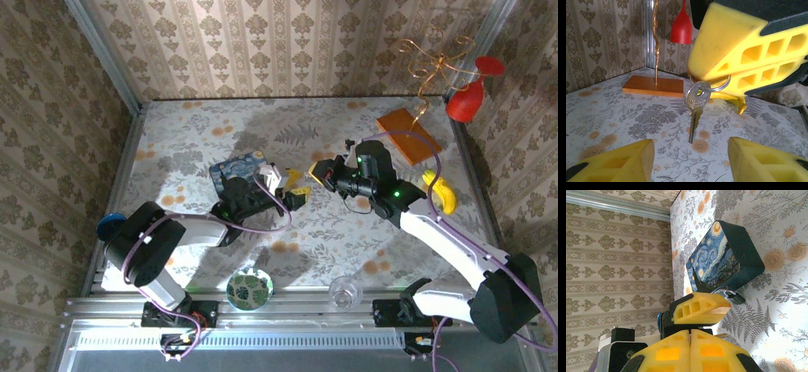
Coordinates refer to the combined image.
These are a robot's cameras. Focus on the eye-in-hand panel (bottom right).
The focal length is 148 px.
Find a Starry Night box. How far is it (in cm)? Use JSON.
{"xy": [725, 260], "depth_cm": 28.9}
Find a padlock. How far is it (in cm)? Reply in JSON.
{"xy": [732, 296], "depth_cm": 33.5}
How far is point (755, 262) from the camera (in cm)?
28.5
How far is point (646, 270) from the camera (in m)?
0.750
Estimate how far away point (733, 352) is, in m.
0.064
